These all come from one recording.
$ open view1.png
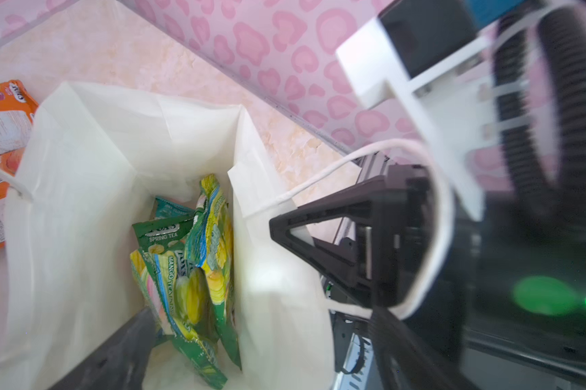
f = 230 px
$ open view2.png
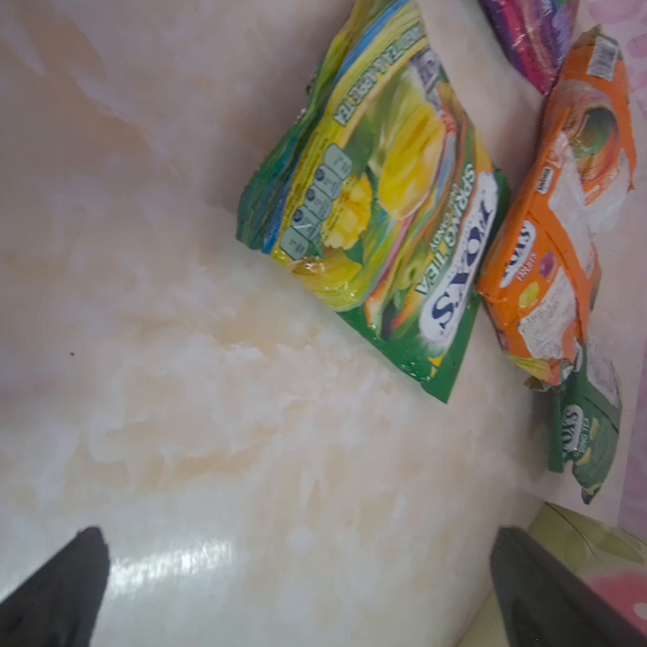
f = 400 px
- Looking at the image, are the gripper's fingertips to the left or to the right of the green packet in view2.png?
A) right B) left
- B
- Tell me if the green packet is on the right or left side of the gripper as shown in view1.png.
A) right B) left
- B
